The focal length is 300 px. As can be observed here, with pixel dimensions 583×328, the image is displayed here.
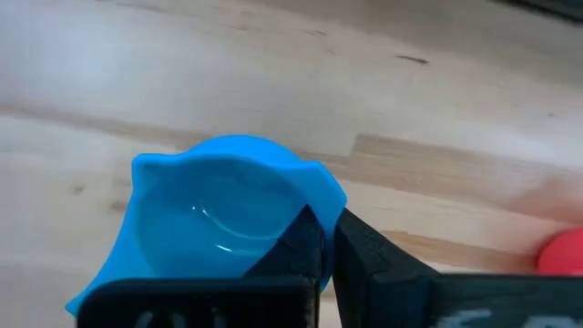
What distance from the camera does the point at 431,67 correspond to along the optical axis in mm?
136

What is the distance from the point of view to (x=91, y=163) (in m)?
0.144

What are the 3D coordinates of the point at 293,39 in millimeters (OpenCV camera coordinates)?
(-1, -54, 128)

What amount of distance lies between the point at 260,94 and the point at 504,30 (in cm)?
11.4

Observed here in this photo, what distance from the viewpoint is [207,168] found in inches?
4.24

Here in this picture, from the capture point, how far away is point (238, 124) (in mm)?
141

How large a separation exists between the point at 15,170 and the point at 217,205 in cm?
10.9

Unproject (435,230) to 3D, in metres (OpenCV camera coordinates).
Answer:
(0.082, 0.039, 0.174)

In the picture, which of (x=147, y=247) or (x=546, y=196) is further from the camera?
(x=546, y=196)

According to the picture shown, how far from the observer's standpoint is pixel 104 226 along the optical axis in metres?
0.158

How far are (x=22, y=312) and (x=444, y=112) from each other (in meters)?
0.267

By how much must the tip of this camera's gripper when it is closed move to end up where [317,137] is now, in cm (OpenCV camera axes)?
(-0.1, -3.2, 3.7)

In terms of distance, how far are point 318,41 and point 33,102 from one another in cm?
13.0

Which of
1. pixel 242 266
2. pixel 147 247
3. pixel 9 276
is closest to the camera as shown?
pixel 147 247

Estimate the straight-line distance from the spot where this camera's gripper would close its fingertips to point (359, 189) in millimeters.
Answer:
56

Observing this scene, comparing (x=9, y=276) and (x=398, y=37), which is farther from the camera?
(x=9, y=276)

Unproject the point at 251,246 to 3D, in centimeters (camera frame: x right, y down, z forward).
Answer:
(-1.9, 3.4, 12.4)

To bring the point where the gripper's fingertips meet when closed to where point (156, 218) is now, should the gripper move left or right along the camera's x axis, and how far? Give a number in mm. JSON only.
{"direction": "left", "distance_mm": 60}

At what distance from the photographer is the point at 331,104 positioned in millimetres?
140

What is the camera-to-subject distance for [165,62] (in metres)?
0.128

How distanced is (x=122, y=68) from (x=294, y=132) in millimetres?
81

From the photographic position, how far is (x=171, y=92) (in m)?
0.133

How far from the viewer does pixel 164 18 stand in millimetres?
121

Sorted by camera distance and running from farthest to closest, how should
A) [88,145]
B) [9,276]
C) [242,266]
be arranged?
[9,276]
[88,145]
[242,266]

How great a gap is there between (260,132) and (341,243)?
7.9cm

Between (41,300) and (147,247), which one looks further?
(41,300)

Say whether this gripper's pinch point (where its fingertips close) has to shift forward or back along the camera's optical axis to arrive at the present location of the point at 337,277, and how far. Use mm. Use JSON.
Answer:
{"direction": "back", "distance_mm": 24}
